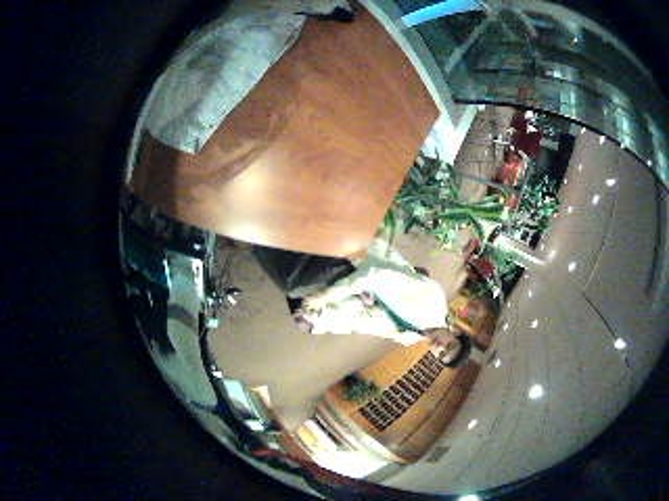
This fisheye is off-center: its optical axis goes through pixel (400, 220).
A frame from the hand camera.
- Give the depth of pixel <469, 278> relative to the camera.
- Around 630.1 cm
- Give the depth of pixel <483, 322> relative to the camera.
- Around 519.6 cm
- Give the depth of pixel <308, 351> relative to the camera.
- Around 150.2 cm
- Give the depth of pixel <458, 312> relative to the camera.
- Around 590.4 cm
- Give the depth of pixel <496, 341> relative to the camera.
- Around 411.7 cm
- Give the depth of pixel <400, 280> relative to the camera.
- Around 73.7 cm
